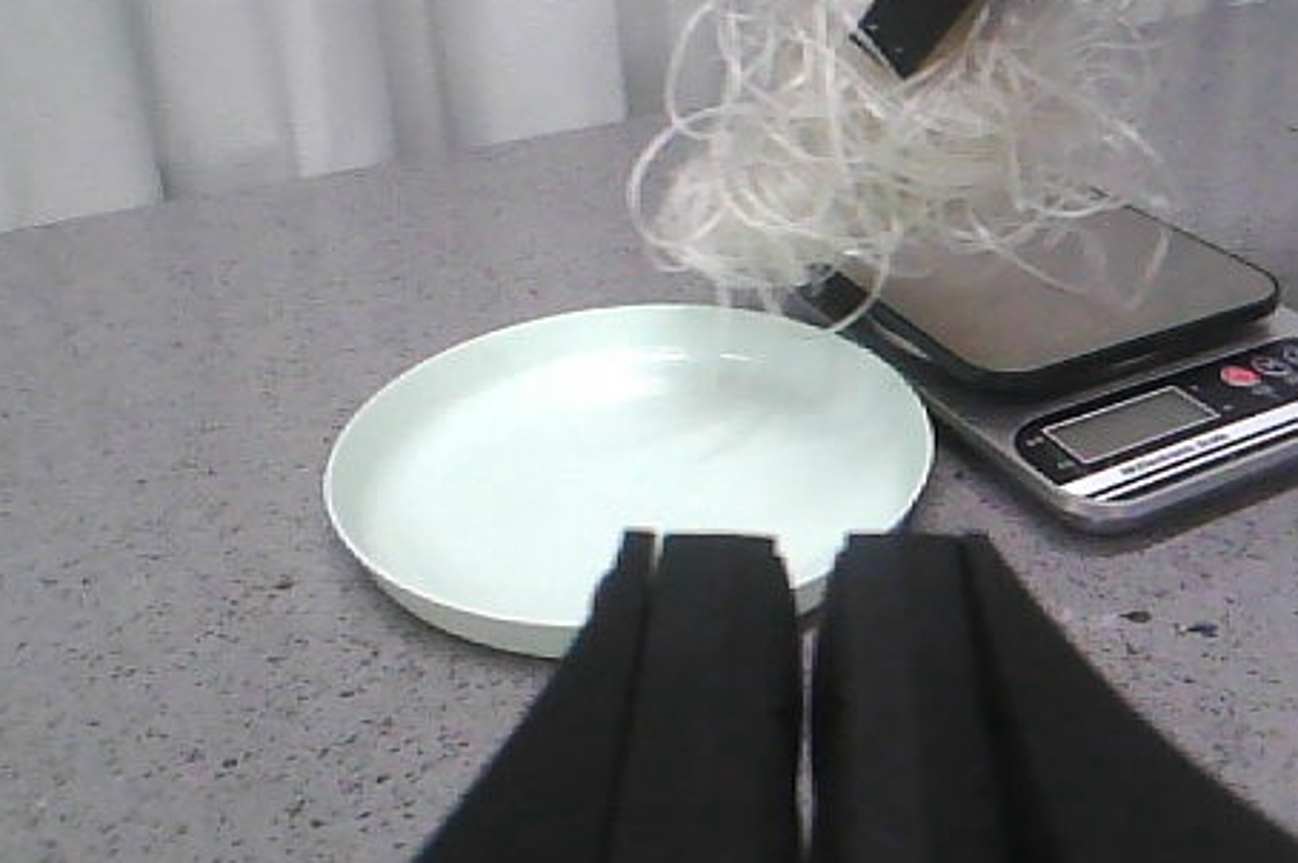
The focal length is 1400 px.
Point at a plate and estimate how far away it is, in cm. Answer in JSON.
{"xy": [484, 484], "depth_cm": 44.3}
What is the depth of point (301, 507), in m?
0.442
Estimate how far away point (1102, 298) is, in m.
0.487
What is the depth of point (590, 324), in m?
0.512
